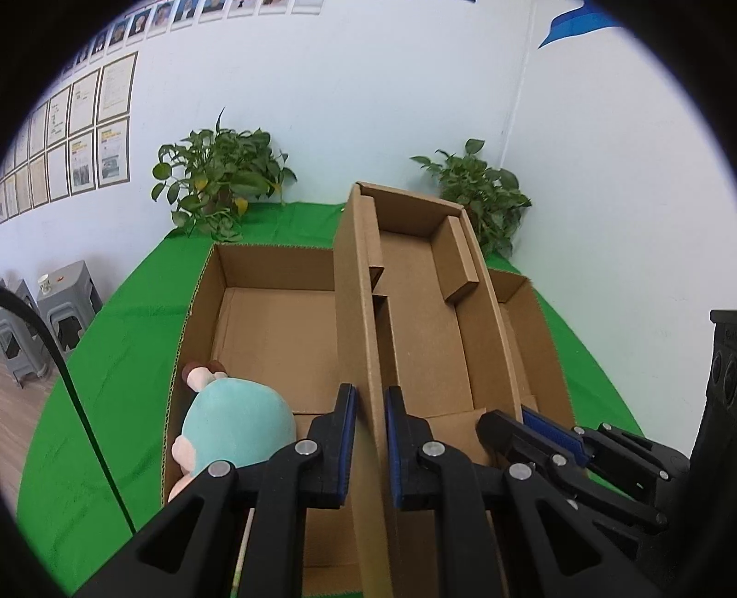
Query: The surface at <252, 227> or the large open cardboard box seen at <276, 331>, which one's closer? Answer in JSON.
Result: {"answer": "large open cardboard box seen at <276, 331>"}
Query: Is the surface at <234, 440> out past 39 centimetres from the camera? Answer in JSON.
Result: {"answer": false}
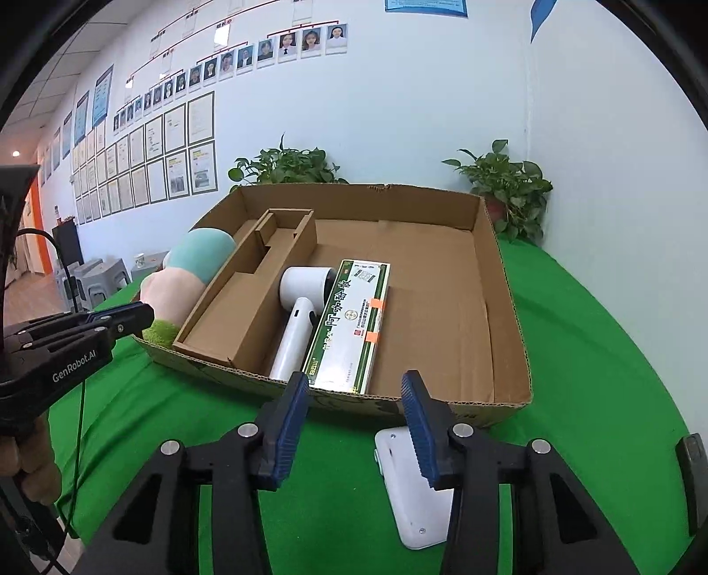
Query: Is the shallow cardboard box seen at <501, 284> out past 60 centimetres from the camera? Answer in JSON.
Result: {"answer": false}
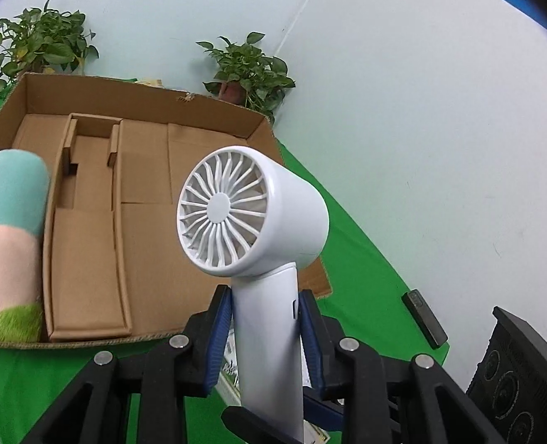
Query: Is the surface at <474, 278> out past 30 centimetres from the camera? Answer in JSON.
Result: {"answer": true}
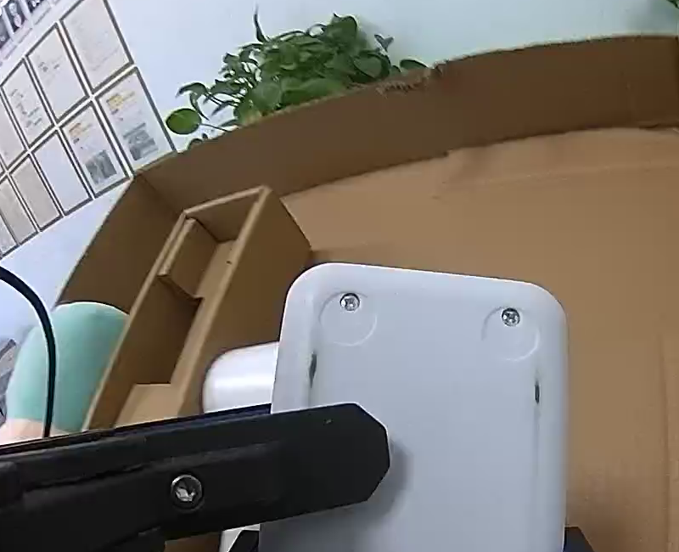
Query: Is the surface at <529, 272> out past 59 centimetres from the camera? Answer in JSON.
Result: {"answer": false}
